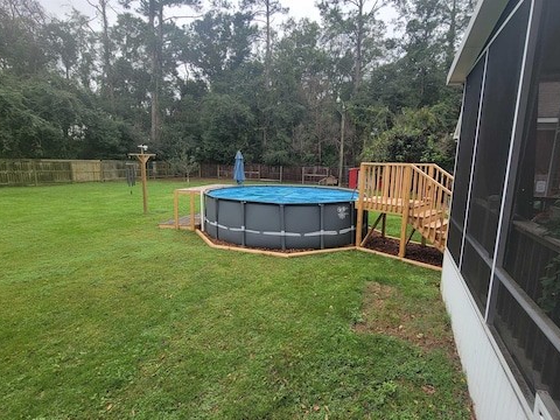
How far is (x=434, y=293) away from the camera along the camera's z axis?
4111 millimetres

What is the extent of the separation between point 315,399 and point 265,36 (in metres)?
32.7

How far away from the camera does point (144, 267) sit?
5228 millimetres

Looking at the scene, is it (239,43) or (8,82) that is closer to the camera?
(8,82)

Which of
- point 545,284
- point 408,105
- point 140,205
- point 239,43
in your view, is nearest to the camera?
point 545,284

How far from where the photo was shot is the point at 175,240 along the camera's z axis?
690 cm

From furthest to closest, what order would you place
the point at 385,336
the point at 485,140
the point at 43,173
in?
the point at 43,173
the point at 385,336
the point at 485,140

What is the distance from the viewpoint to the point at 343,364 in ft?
8.87

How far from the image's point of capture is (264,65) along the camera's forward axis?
2807 cm

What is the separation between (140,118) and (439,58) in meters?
28.0

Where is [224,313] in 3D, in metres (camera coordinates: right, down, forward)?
(-0.67, 1.28, 3.67)

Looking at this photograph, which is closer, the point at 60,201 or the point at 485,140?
the point at 485,140

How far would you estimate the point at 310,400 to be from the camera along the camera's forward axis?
2.32m

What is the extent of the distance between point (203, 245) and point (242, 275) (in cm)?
202

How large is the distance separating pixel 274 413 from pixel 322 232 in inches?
166

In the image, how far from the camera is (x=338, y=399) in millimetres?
2322

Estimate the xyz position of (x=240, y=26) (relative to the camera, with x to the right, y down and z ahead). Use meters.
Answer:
(-3.78, -18.19, 29.31)

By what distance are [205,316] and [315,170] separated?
20085mm

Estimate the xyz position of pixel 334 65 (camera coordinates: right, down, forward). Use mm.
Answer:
(5113, -13368, 27061)

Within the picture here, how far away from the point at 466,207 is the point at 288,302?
241cm

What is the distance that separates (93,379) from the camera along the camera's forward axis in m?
2.61

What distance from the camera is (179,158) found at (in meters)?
25.8

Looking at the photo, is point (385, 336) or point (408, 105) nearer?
point (385, 336)
